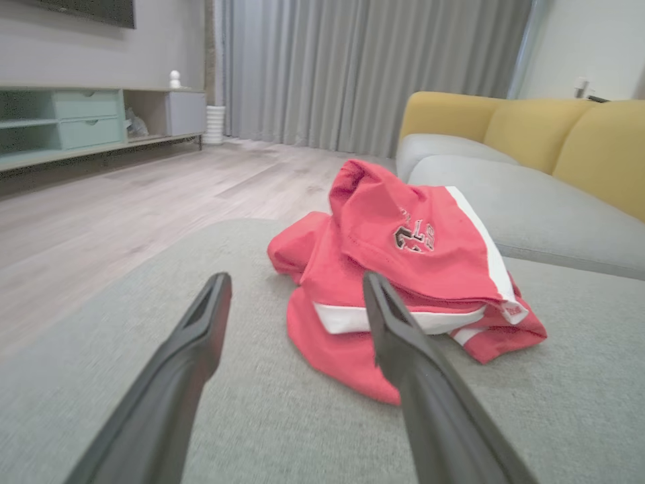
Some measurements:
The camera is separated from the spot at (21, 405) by 0.18 m.
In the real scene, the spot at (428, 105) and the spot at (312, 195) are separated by 1.39 m, point to point.
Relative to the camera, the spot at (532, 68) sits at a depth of 2.74 m.
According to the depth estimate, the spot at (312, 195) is 1.94 m from the camera.
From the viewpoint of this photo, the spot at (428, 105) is 2.66 m away.
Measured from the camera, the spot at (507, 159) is 1.78 m away.
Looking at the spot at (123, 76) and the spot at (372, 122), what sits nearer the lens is the spot at (123, 76).
